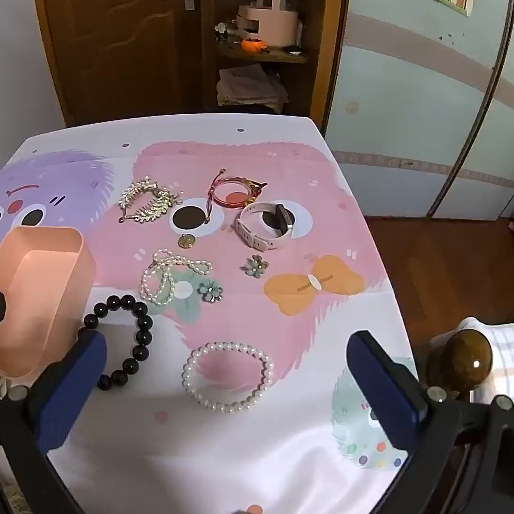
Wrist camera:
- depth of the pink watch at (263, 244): 12in
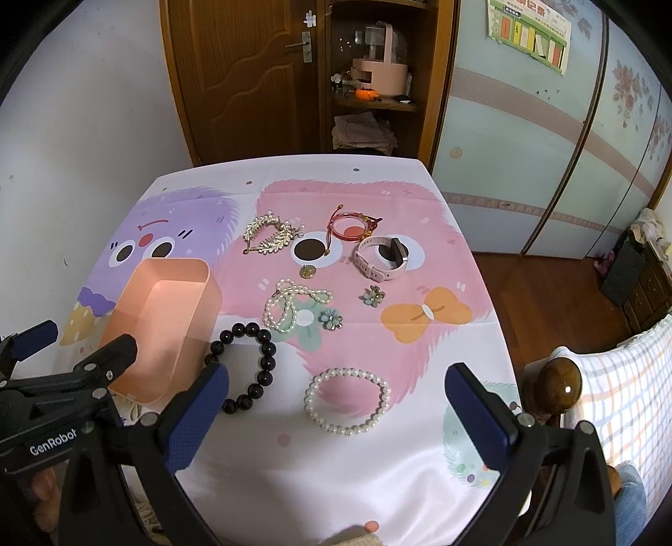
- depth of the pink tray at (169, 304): 11in
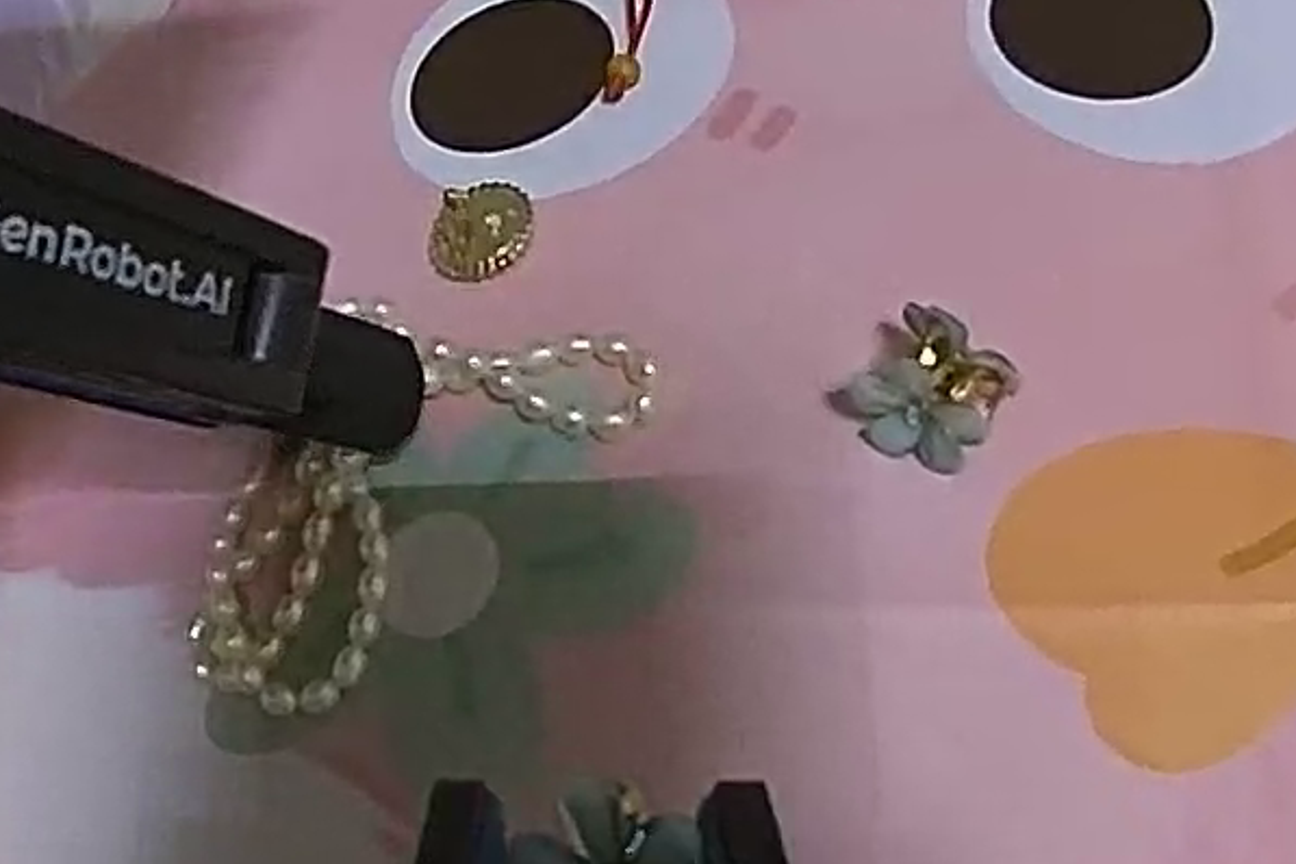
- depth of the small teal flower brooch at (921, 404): 8in
